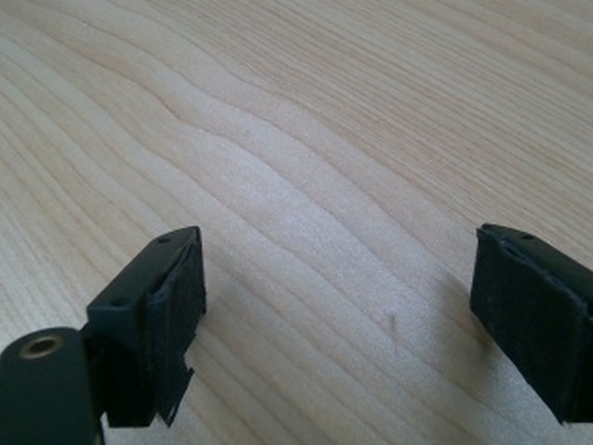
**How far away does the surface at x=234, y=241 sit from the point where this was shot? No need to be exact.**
12 cm.

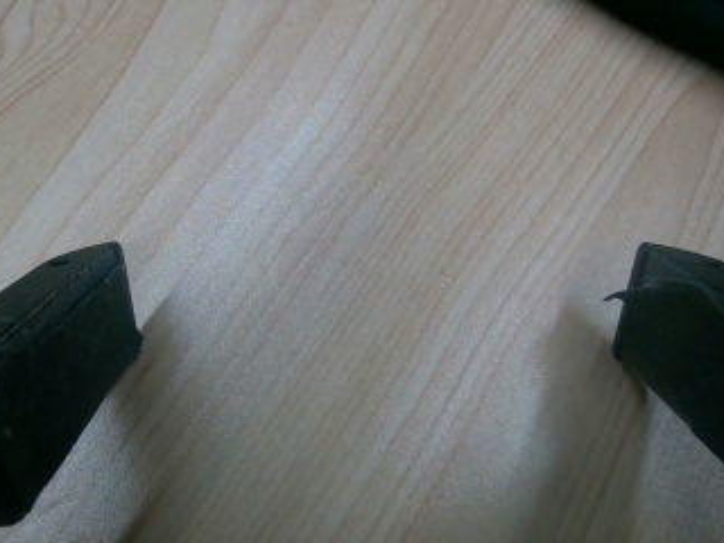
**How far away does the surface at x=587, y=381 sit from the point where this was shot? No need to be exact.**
9 cm.

